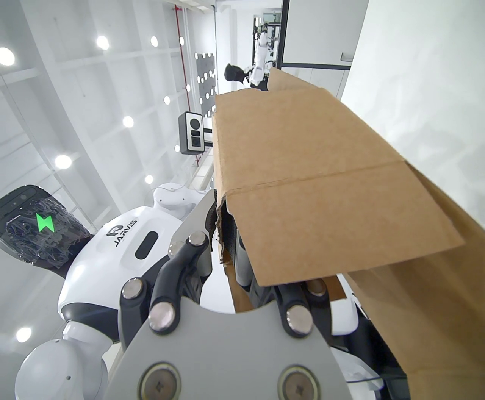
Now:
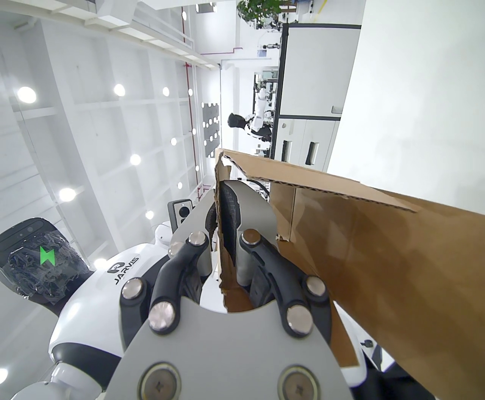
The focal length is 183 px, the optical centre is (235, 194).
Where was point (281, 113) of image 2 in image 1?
[284, 61]
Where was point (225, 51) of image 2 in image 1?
out of view
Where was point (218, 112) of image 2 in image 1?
[214, 64]
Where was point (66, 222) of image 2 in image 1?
[66, 189]
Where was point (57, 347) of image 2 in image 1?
[65, 307]
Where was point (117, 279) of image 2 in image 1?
[117, 242]
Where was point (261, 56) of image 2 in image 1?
out of view
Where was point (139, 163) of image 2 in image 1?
[132, 125]
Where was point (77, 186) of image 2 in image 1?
[71, 152]
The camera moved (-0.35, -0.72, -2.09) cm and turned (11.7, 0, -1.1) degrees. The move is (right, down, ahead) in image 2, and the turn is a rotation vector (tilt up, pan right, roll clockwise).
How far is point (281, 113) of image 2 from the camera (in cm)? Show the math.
Same point in image 1: (284, 61)
Lens distortion: too large to triangulate
Estimated depth ≈ 87.2 cm
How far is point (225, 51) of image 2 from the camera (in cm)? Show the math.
Same point in image 1: out of view, so can't triangulate
Estimated depth ≈ 609.9 cm
